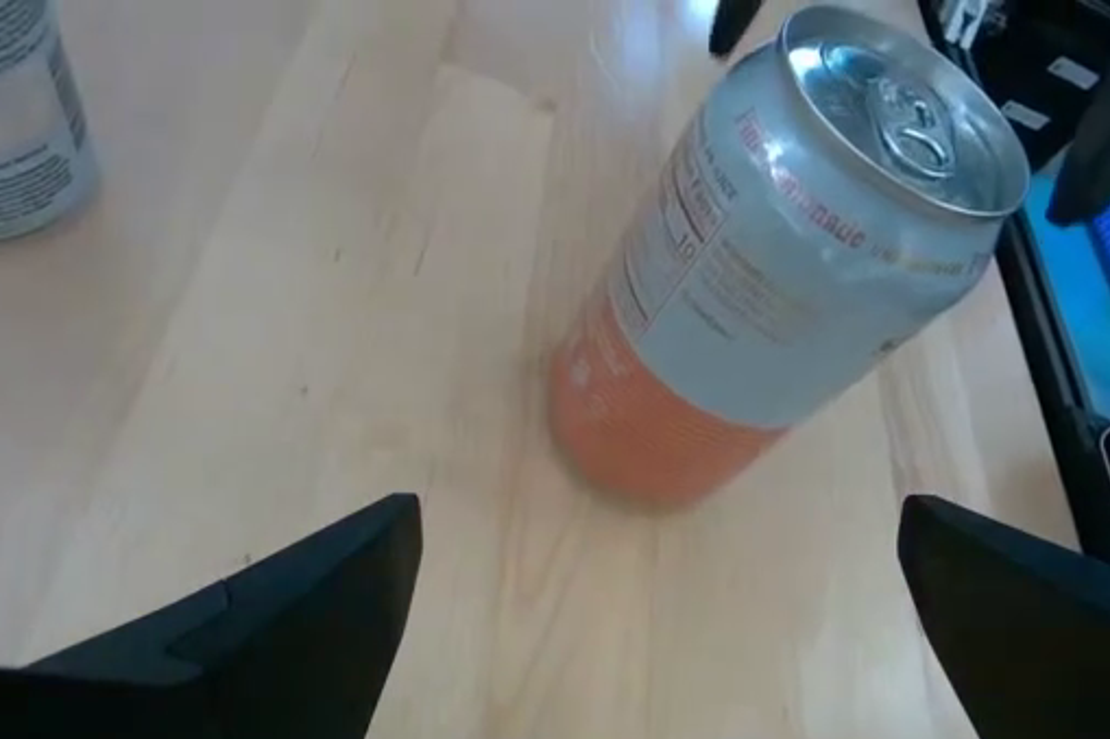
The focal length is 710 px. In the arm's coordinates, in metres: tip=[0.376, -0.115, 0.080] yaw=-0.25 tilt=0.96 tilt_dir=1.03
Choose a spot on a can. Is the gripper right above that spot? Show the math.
Can: pixel (812, 236)
Spot straight below the gripper: (505, 643)
Gap right in the image ≈ 0.020 m
Gap up in the image ≈ 0.046 m
Image right, in the arm's axes = (cos(yaw), sin(yaw)) = (cos(-0.25), sin(-0.25)) = (0.969, -0.247)
Image up, in the arm's axes = (-sin(yaw), cos(yaw)) = (0.247, 0.969)
Move = gap right × image right + gap up × image up = 0.020 × (0.969, -0.247) + 0.046 × (0.247, 0.969) = (0.031, 0.040) m
Goal = tip + move = (0.376, -0.115) + (0.031, 0.040) = (0.407, -0.075) m
Length of the move = √(0.031² + 0.040²) = 0.051 m
Lined up (within 0.02 m)? 0.051 ≥ 0.02, so no
